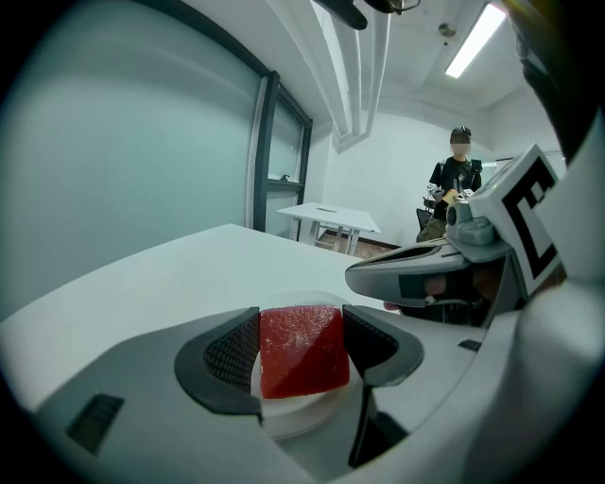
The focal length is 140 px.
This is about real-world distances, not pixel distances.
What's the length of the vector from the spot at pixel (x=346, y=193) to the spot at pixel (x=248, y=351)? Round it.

Close to 9 ft.

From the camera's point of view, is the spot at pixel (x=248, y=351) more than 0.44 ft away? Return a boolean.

False

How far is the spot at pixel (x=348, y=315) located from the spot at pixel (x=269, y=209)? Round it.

Just about 4 ft.

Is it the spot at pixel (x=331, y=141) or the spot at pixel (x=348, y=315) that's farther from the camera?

Looks like the spot at pixel (x=331, y=141).

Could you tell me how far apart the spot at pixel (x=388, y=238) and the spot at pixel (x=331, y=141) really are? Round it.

Looks like 7 ft.

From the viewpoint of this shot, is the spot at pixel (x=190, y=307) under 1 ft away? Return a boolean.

True

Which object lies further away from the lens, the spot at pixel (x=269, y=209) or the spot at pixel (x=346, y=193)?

The spot at pixel (x=346, y=193) lies farther out.

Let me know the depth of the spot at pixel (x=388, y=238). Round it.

I'd estimate 8 ft.

